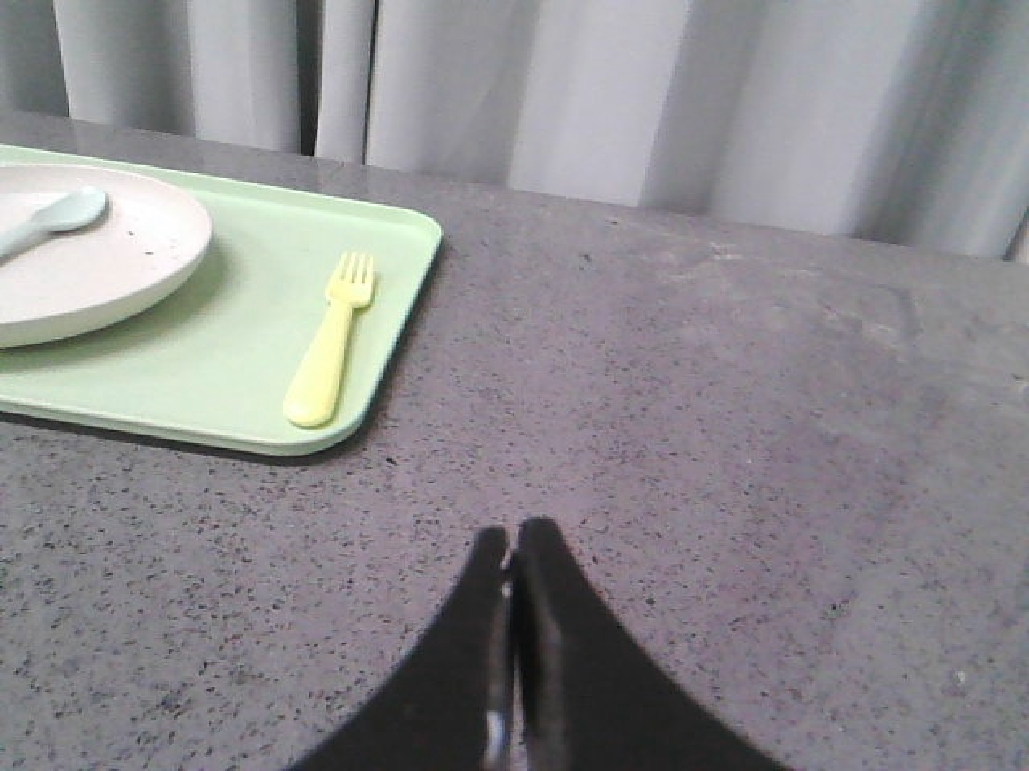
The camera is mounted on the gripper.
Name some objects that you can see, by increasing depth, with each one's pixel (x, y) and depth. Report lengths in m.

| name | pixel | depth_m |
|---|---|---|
| yellow fork | [311, 399] | 0.367 |
| green tray | [213, 363] | 0.392 |
| light blue spoon | [79, 209] | 0.488 |
| white plate | [151, 236] | 0.489 |

